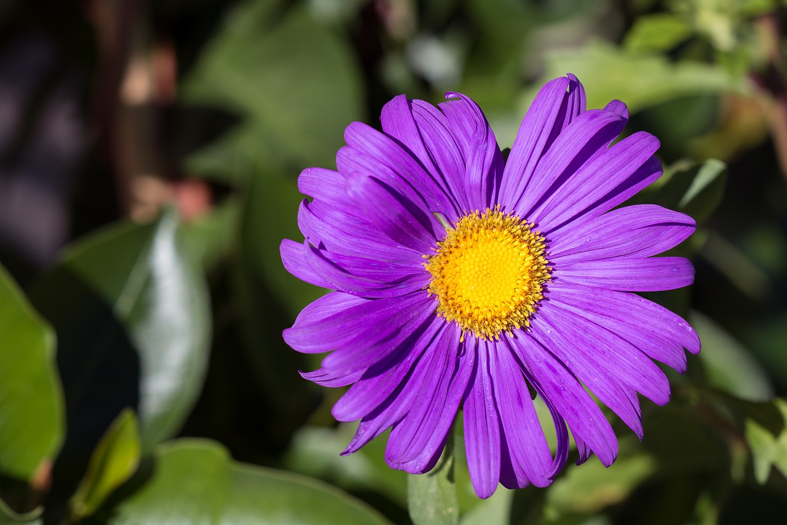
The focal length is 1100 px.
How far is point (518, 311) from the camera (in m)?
0.119
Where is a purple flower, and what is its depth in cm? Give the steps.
Pixel: (489, 283)
Endpoints: (281, 252), (690, 327)
Apparent size = √((690 - 281)² + (327 - 252)²) = 416 px
Real size ≈ 4.1 cm
Depth = focal length × real size / apparent size = 1100 × 4.1 / 416 = 10.8 cm
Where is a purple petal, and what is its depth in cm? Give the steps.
Pixel: (482, 427)
Endpoints: (480, 340), (485, 496)
Apparent size = √((485 - 480)² + (496 - 340)²) = 156 px
Real size ≈ 1.5 cm
Depth = focal length × real size / apparent size = 1100 × 1.5 / 156 = 10.6 cm
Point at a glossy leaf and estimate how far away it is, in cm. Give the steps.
Pixel: (130, 327)
Endpoints: (128, 223), (144, 445)
Apparent size = √((144 - 128)² + (445 - 223)²) = 223 px
Real size ≈ 3.0 cm
Depth = focal length × real size / apparent size = 1100 × 3.0 / 223 = 14.8 cm
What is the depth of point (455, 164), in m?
0.111
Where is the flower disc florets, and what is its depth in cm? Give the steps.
Pixel: (488, 272)
Endpoints: (469, 331), (508, 215)
Apparent size = √((508 - 469)² + (331 - 215)²) = 122 px
Real size ≈ 1.3 cm
Depth = focal length × real size / apparent size = 1100 × 1.3 / 122 = 11.7 cm
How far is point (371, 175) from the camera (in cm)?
10.3
